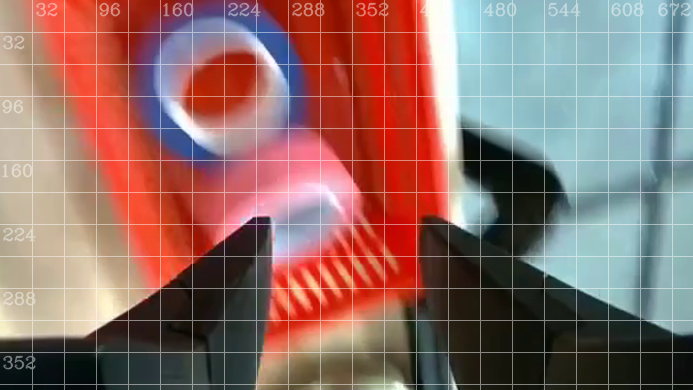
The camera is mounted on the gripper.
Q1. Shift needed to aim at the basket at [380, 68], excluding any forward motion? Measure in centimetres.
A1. right 1.6 and up 2.5

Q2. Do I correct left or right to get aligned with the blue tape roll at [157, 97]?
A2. left

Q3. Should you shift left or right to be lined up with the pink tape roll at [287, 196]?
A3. left

